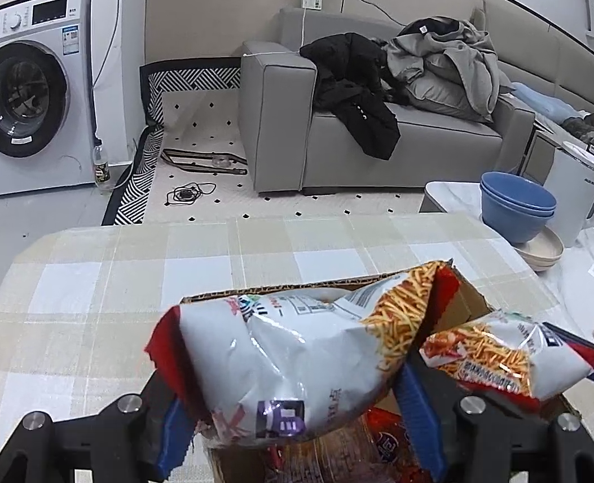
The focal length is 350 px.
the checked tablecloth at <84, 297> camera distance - 387 millimetres
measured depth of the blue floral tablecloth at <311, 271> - no blue floral tablecloth visible
